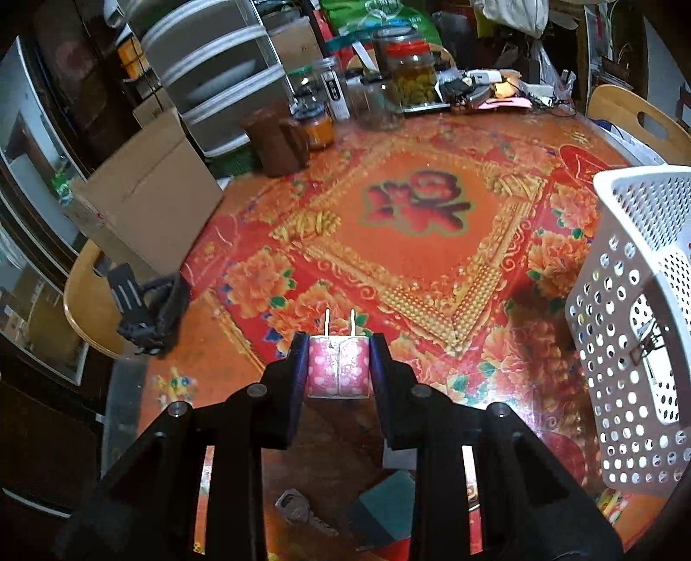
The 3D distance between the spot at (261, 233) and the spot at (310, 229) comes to 3 inches.
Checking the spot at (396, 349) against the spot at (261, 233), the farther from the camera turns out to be the spot at (261, 233).
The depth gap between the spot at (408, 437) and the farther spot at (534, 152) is 10 inches.
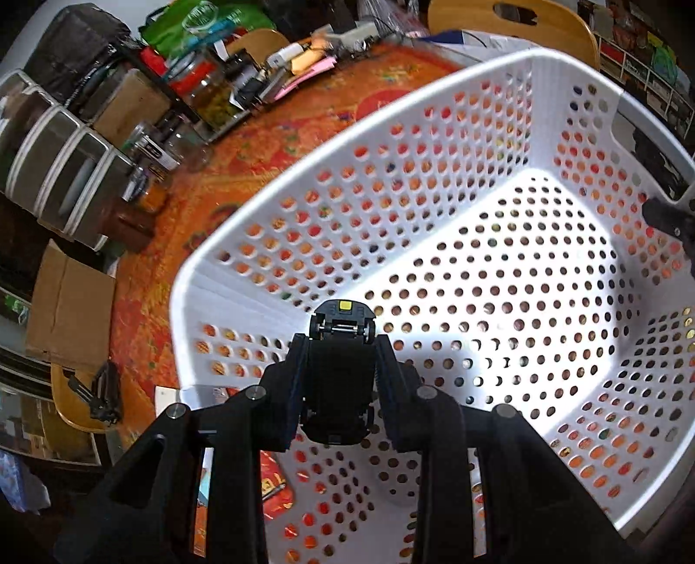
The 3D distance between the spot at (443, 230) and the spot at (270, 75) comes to 18 inches.
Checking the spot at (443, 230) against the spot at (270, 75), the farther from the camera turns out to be the spot at (270, 75).
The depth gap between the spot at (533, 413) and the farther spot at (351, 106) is 8 inches.
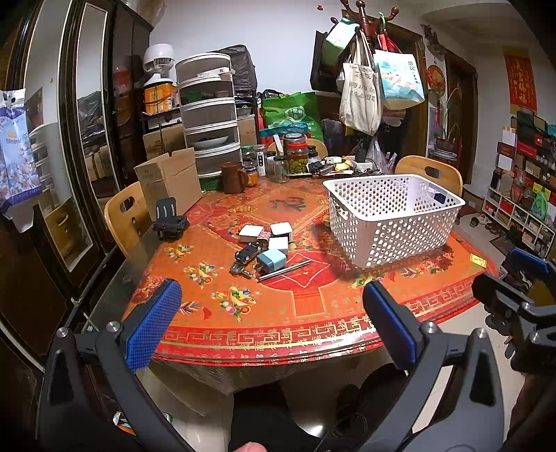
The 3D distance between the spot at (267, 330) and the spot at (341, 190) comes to 15 inches.
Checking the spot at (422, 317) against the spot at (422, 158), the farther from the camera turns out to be the spot at (422, 158).
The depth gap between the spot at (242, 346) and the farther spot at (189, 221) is 15 inches.
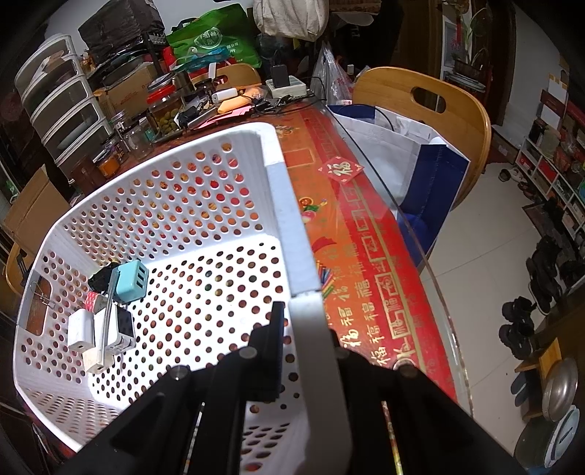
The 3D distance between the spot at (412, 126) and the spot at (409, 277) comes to 16 inches.
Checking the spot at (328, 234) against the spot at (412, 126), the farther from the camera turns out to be the spot at (412, 126).
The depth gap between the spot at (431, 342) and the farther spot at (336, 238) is 3 inches.
